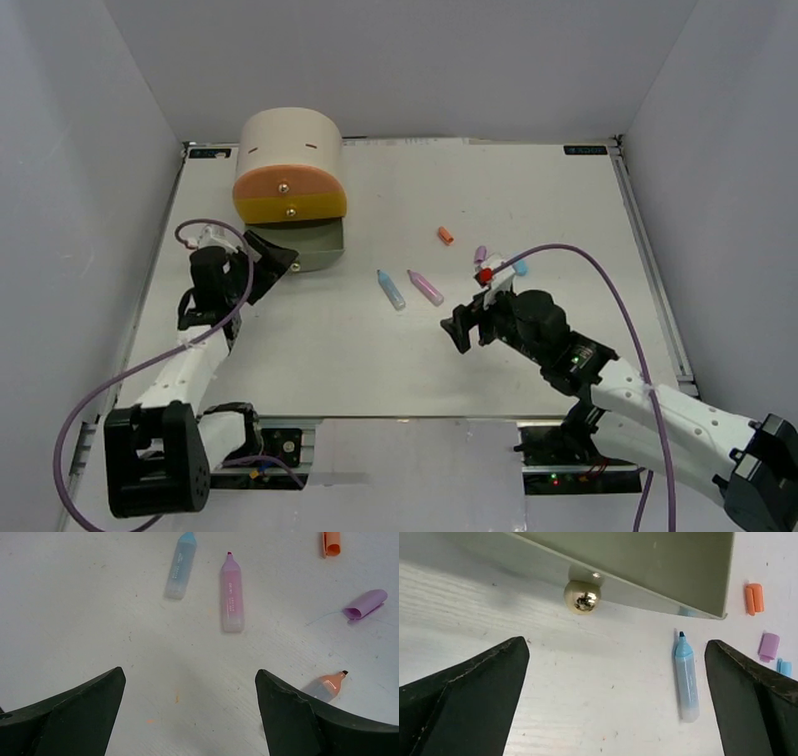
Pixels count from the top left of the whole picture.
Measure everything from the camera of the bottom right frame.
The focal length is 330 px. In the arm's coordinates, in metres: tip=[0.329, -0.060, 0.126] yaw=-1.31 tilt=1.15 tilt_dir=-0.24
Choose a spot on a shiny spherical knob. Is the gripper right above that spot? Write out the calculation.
Shiny spherical knob: pixel (584, 596)
Spot straight below the gripper: (505, 637)
Error right in the picture ≈ 0.016 m
Error up in the picture ≈ 0.026 m
Picture right, in the arm's axes = (cos(yaw), sin(yaw)) = (cos(-1.31), sin(-1.31)) = (0.258, -0.966)
Picture up, in the arm's axes = (-sin(yaw), cos(yaw)) = (0.966, 0.258)
Move = error right × picture right + error up × picture up = 0.016 × (0.258, -0.966) + 0.026 × (0.966, 0.258) = (0.029, -0.009) m
Goal = tip + move = (0.329, -0.060) + (0.029, -0.009) = (0.358, -0.069) m
Length of the move = √(0.029² + (-0.009)²) = 0.030 m
Lined up (within 0.02 m)? 0.030 ≥ 0.02, so no
